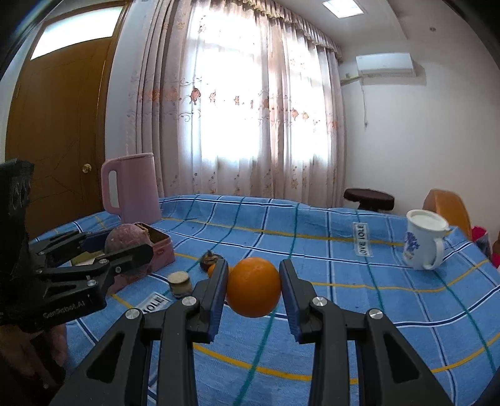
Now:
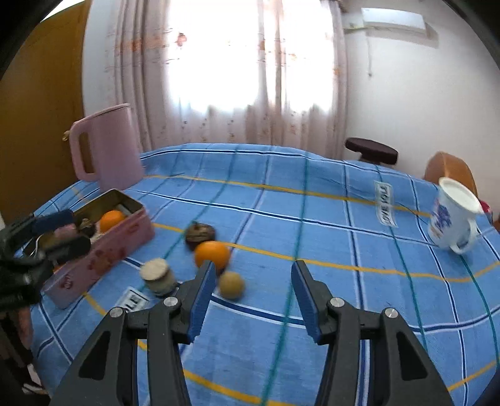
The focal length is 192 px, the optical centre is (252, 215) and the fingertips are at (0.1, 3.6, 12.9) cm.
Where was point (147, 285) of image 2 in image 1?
[171, 288]
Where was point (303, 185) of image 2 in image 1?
[293, 230]
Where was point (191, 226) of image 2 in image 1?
[205, 254]
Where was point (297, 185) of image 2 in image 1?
[288, 230]
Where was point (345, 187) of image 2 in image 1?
[328, 229]
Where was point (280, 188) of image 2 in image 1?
[275, 232]
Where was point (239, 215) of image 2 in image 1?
[242, 250]
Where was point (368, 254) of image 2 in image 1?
[342, 276]
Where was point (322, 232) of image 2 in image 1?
[306, 262]
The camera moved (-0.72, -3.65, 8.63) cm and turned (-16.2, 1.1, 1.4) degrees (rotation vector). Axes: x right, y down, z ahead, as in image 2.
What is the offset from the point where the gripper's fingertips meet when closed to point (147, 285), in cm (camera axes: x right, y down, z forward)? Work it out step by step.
Same point in image 1: (171, 288)
Lens distortion: significant, but it mostly cancels in the depth
Corrected for the turn = (171, 288) rotated by (16.2, -1.1, -1.4) degrees = (173, 233)
Parallax in y = 233 − 285 = -52 px
Pixels from centre = 233 − 215 = 18 px
Depth = (focal length × move down − pixels from centre × move ahead) ÷ parallax = (192 × (-3.65) − 18 × 8.63) ÷ (-52) = (-700.8 − 155.34) ÷ (-52) = -856.14 ÷ (-52) = 16.5 cm
Right of the camera ≈ -10.6 cm
Down from the camera ≈ 7.1 cm
From the fingertips = (right, down, depth) − fingertips = (-10.6, 7.1, 16.5) − (0.1, 3.6, 12.9) = (-10.7, 3.5, 3.6) cm
Is that point where the fingertips would close? no
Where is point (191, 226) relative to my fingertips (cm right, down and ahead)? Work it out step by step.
Same point in image 1: (205, 254)
Lens distortion: too large to triangulate
Depth ≈ 24.0 cm
Right of the camera ≈ -7.9 cm
Down from the camera ≈ 1.5 cm
From the fingertips = (right, down, depth) − fingertips = (-7.9, 1.5, 24.0) − (0.1, 3.6, 12.9) = (-8.0, -2.1, 11.1) cm
Is that point where the fingertips would close? no
